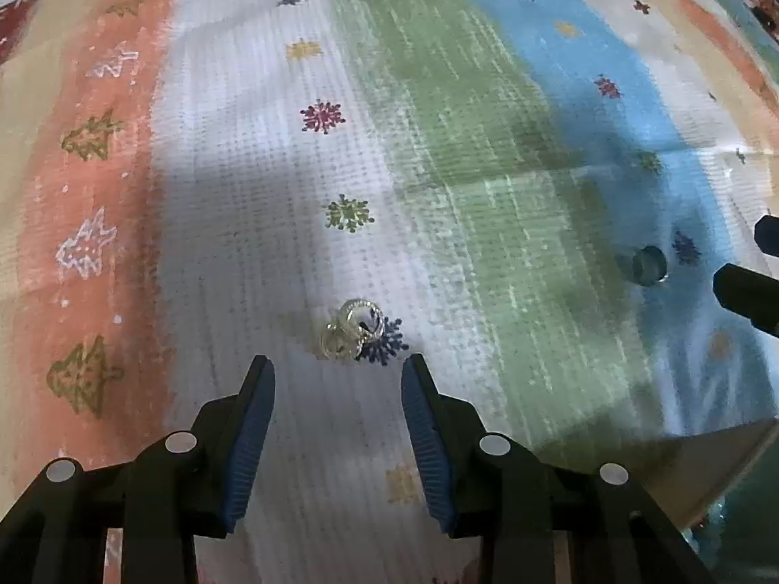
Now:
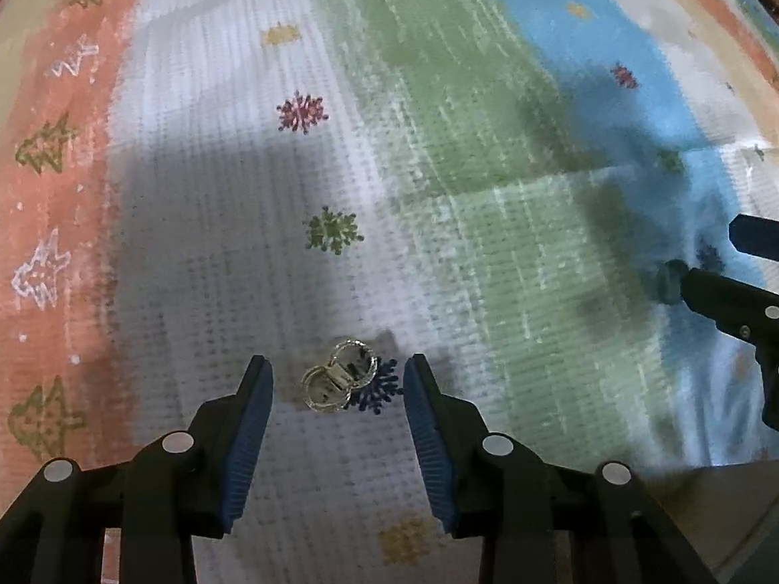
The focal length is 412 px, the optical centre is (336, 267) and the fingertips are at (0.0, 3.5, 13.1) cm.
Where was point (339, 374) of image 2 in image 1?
[352, 329]
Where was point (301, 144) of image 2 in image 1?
[322, 143]
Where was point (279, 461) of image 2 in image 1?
[299, 405]
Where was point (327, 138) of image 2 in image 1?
[344, 139]
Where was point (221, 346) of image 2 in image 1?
[252, 304]
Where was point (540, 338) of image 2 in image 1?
[525, 307]
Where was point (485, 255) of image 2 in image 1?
[476, 235]
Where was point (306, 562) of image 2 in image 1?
[320, 499]
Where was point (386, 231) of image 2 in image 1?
[392, 214]
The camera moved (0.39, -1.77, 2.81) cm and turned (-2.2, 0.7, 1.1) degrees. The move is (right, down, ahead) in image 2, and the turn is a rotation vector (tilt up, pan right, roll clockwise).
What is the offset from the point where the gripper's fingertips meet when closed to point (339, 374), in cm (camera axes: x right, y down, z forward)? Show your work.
Same point in image 1: (352, 329)
Lens distortion: small
Corrected for the turn = (352, 329) rotated by (2.2, -0.7, -1.1) degrees = (348, 313)
Shift in y = 313 − 374 = -61 px
Pixels from centre = 313 − 267 = 46 px
Depth = (focal length × move down − pixels from centre × move ahead) ÷ shift = (412 × (-1.77) − 46 × 2.81) ÷ (-61) = (-729.24 − 129.26) ÷ (-61) = -858.5 ÷ (-61) = 14.1 cm
Right of the camera = (x − centre x) × depth ÷ focal length = (339 − 336) × 14.1 ÷ 412 = 0.1 cm
Down from the camera = (y − centre y) × depth ÷ focal length = (374 − 267) × 14.1 ÷ 412 = 3.7 cm
Offset = (right, down, depth) − fingertips = (0.1, 3.7, 14.1) − (0.0, 3.5, 13.1) = (0.1, 0.2, 1.0) cm
Is that point where the fingertips would close? maybe
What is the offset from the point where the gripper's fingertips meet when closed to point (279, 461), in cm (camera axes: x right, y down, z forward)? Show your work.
Same point in image 1: (299, 405)
Lens distortion: too large to triangulate
Depth ≈ 12.6 cm
Right of the camera ≈ -1.9 cm
Down from the camera ≈ 6.5 cm
Offset = (right, down, depth) − fingertips = (-1.9, 6.5, 12.6) − (0.0, 3.5, 13.1) = (-1.9, 3.0, -0.5) cm
Is that point where the fingertips would close? no
